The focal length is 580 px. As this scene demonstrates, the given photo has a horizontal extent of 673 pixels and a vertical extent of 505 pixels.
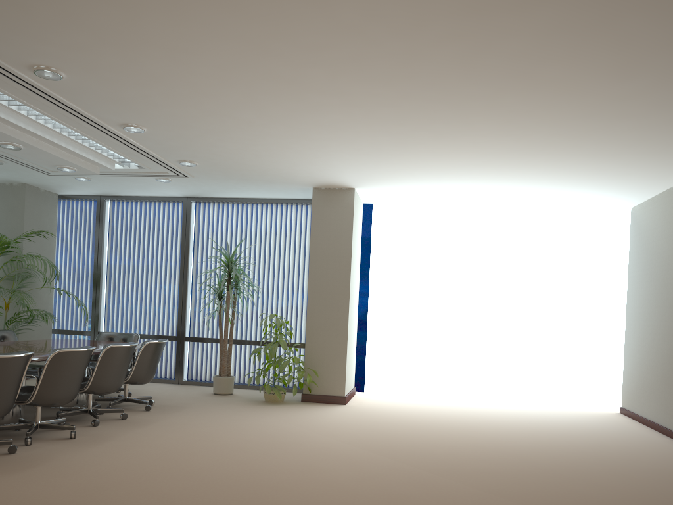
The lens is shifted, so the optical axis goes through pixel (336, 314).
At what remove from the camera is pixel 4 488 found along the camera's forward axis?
12.8 ft

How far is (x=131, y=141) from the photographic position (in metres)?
6.23

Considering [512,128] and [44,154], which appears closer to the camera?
[512,128]

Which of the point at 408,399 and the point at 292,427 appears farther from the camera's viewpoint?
the point at 408,399

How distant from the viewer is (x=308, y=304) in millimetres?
8223

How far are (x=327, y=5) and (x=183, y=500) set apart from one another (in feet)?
10.5

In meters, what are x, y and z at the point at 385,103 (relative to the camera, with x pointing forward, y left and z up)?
(4.81, -0.41, 1.75)

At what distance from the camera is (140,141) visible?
248 inches

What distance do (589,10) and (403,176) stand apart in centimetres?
411

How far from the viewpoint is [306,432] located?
6.15 metres

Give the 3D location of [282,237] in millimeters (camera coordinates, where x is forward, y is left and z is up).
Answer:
(9264, 856, 1222)

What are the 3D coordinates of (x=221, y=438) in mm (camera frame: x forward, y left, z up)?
(5714, 1137, -1223)

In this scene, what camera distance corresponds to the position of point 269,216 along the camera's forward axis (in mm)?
9298

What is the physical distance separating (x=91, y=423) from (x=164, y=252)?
4197 mm

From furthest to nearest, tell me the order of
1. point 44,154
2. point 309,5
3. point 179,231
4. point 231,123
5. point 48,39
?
point 179,231, point 44,154, point 231,123, point 48,39, point 309,5

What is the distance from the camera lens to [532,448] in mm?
5933

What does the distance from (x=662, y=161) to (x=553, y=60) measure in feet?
9.81

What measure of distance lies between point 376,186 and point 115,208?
4.62 m

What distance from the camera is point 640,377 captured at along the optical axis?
7.92m

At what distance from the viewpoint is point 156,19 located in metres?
3.56

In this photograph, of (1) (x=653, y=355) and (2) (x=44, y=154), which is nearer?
(2) (x=44, y=154)

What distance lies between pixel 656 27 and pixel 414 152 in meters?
3.02

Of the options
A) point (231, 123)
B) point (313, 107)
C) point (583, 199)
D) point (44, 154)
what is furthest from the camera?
point (583, 199)
